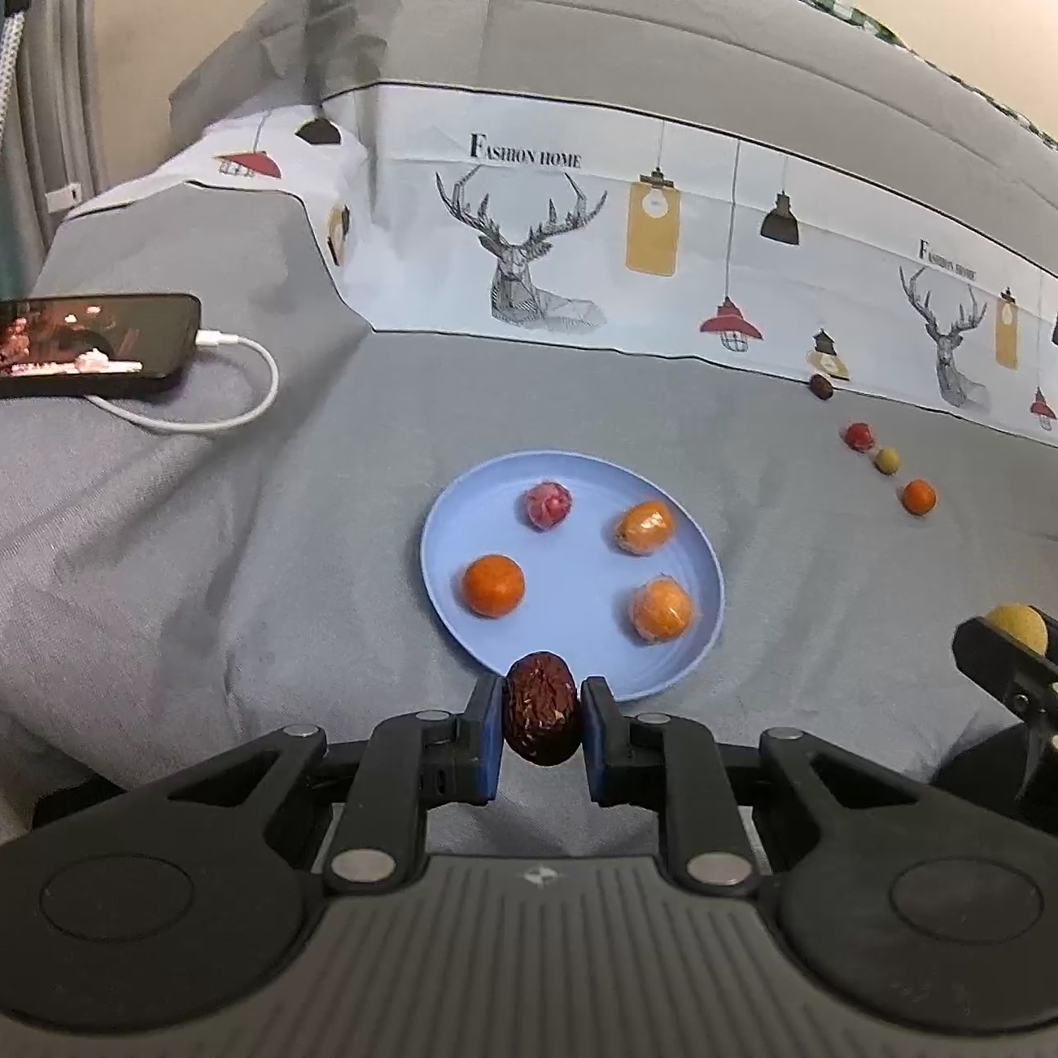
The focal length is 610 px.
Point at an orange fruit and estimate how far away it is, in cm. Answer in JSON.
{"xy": [491, 582], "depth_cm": 36.3}
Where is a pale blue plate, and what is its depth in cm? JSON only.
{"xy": [582, 582], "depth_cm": 41.0}
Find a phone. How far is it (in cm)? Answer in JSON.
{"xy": [89, 343], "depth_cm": 23.0}
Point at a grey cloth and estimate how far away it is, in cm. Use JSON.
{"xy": [124, 601], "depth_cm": 19.9}
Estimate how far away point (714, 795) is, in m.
0.08
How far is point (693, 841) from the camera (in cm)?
6.5
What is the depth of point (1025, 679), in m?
0.13
